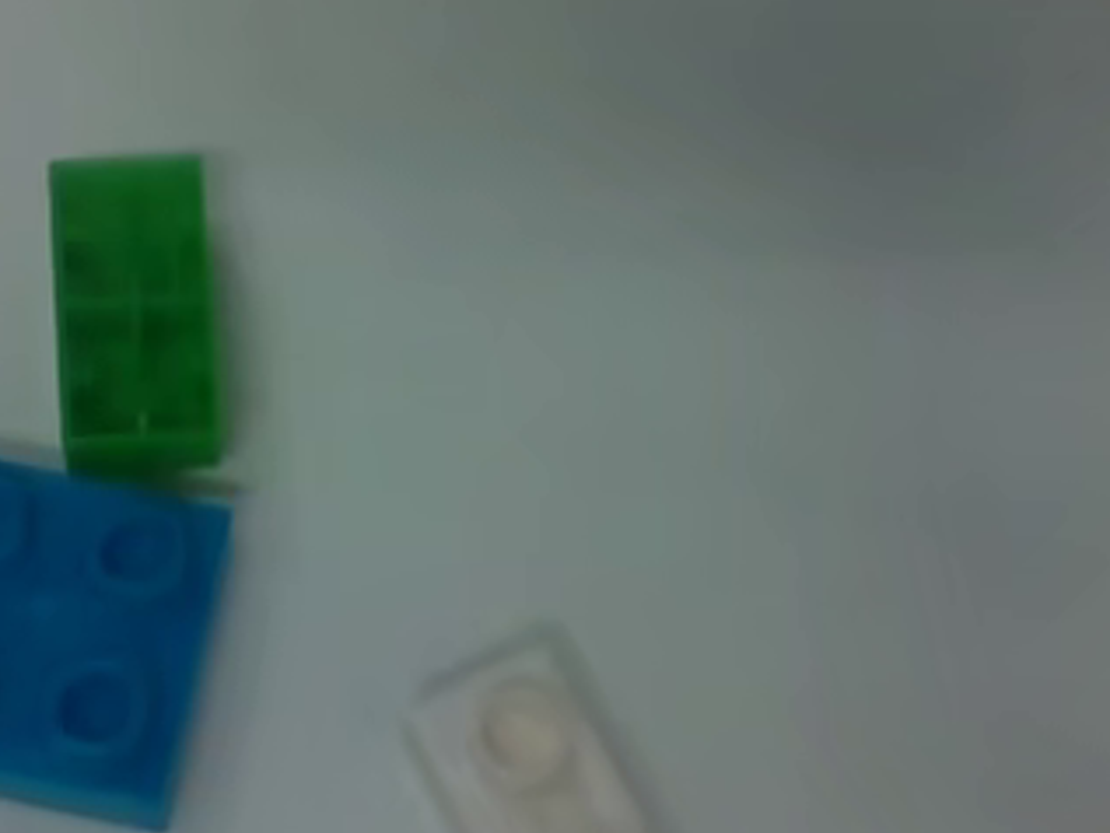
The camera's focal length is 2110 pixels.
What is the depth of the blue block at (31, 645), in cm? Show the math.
Real span ≈ 3.0 cm
Edge pixels: (0, 794), (66, 479)
Span in pixels = √((66 − 0)² + (794 − 479)²) = 322 px
Distance = focal length × real span / span in pixels = 2110 × 3.0 / 322 = 19.7 cm
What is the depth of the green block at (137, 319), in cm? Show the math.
Real span ≈ 3.3 cm
Edge pixels: (128, 160), (146, 475)
Span in pixels = √((146 − 128)² + (475 − 160)²) = 316 px
Distance = focal length × real span / span in pixels = 2110 × 3.3 / 316 = 22.0 cm
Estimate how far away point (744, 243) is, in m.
0.228
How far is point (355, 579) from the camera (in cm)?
21.0
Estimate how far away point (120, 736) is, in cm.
19.2
